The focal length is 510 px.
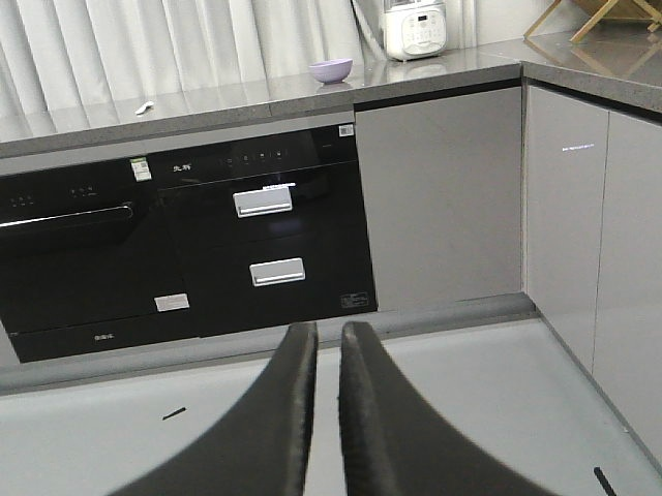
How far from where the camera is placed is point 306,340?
0.360 ft

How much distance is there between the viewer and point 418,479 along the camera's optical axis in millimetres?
64

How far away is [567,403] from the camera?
1.308 metres

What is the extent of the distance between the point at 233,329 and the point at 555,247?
99.8 centimetres

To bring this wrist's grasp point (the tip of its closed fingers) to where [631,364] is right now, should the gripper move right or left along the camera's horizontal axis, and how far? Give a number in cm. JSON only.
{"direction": "right", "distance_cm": 61.9}

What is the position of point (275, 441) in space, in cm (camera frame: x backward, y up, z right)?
(-8.0, -3.3, -0.8)

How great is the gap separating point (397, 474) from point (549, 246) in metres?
1.428

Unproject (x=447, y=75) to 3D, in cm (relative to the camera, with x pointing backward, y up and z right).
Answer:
(-136.2, 41.3, 31.1)

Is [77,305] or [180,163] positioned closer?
[180,163]

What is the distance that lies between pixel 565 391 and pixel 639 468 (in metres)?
0.265

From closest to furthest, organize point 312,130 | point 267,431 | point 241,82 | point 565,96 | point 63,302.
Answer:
point 267,431
point 565,96
point 312,130
point 63,302
point 241,82

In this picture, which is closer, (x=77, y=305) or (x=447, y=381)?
(x=447, y=381)

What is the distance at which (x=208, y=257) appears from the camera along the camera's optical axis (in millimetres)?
1563

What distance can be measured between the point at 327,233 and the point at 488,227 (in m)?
0.487

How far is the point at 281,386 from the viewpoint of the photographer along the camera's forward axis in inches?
3.57

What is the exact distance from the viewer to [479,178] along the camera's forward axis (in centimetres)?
148.8

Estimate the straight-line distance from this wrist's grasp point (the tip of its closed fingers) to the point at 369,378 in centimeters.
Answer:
2.2

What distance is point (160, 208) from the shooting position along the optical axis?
149.2 centimetres

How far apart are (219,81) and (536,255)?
1.287 metres

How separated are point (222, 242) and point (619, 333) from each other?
3.445ft

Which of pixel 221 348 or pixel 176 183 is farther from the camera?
pixel 221 348

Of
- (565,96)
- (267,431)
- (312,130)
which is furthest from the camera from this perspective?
(312,130)

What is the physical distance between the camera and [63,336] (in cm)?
164.9

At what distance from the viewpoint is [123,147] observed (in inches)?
55.80

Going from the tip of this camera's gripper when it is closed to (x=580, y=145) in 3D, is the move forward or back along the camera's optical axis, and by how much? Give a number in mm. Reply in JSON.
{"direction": "forward", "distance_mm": 1014}

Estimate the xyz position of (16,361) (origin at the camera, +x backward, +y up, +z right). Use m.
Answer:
(-1.680, -0.420, -1.016)

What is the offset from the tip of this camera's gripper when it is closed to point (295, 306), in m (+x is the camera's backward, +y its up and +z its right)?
(-1.523, -0.210, -0.110)
